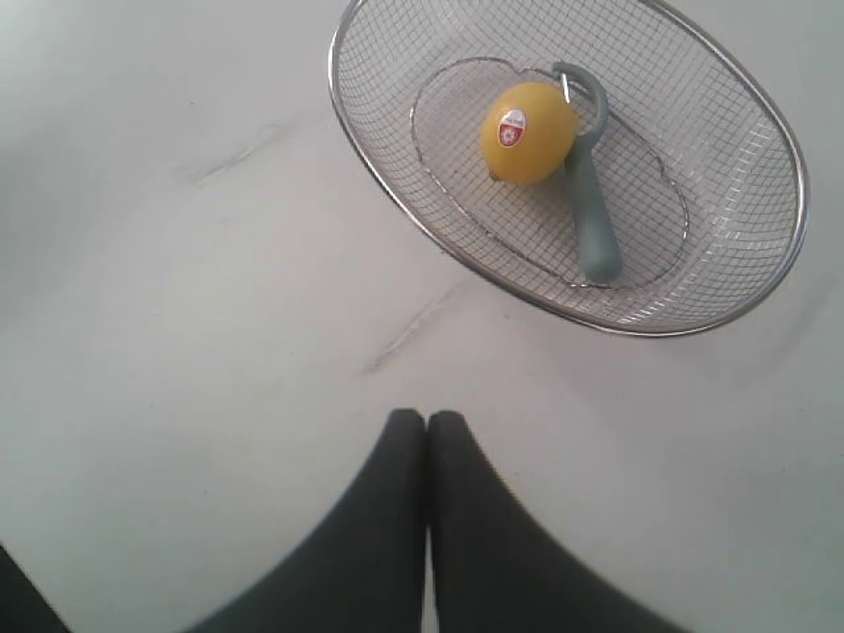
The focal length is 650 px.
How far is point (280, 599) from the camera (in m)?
0.062
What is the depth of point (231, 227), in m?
0.444
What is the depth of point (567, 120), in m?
0.407
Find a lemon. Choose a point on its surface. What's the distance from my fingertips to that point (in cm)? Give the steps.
Where the fingertips would meet: at (418, 460), depth ~ 12.0 cm
Lemon: at (529, 132), depth ~ 39.6 cm
Ahead = object depth - fingertip depth = 39.6 - 12.0 = 27.6 cm
Right of the fingertips ~ 6.6 cm
Down from the fingertips ~ -12.6 cm
Total distance = sqrt(ahead**2 + right**2 + down**2) = sqrt(27.6**2 + 6.6**2 + (-12.6)**2) = 31.0 cm
